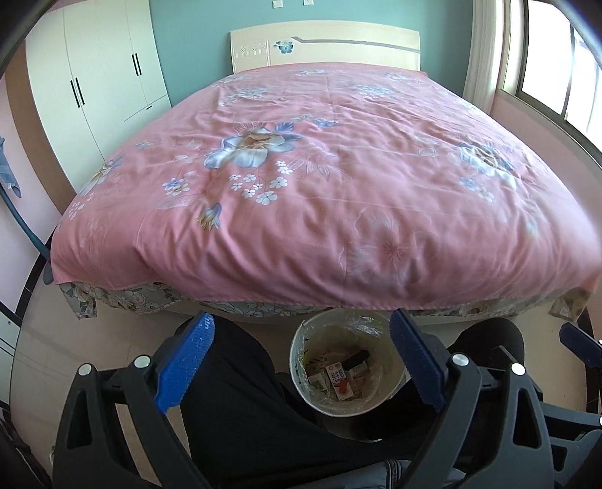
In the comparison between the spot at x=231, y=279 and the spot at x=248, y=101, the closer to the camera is the spot at x=231, y=279.
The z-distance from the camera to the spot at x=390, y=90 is 892mm.
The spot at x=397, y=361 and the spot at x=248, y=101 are 1017mm apart.
